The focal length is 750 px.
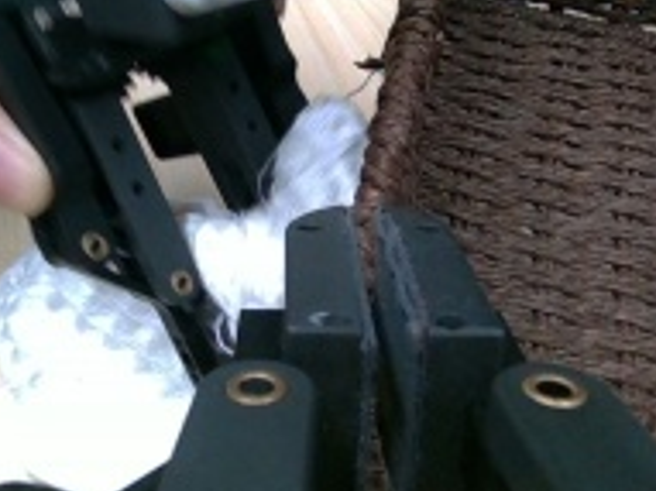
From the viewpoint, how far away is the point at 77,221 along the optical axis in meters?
0.161

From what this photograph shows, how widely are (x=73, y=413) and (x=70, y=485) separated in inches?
0.79

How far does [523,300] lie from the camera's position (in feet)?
0.829

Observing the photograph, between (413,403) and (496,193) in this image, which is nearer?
(413,403)

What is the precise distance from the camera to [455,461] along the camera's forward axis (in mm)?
77

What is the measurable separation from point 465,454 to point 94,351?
15.7cm

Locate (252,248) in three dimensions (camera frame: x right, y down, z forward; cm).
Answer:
(-1.7, 0.1, 17.0)

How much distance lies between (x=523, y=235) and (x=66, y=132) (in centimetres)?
16.9

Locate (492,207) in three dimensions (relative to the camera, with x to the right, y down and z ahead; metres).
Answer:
(0.059, -0.014, 0.274)

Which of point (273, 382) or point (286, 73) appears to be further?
point (286, 73)

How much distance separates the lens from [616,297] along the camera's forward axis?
0.256 meters

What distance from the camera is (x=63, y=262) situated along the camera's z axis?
16.9 cm

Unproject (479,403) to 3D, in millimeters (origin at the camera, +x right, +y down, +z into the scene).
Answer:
(15, 15, 75)

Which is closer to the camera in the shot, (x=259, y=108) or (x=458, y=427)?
(x=458, y=427)

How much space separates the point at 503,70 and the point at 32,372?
216 millimetres

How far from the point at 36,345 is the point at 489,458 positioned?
176mm

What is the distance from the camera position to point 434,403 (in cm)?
7.6

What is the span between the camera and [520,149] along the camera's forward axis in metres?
0.291

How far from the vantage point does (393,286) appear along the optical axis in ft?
0.291

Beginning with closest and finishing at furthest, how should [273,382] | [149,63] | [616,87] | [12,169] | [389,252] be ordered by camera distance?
[273,382]
[389,252]
[12,169]
[149,63]
[616,87]

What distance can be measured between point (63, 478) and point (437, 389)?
0.172 meters

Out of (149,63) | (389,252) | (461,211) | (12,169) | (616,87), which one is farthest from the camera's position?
(616,87)

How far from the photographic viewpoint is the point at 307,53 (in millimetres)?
326
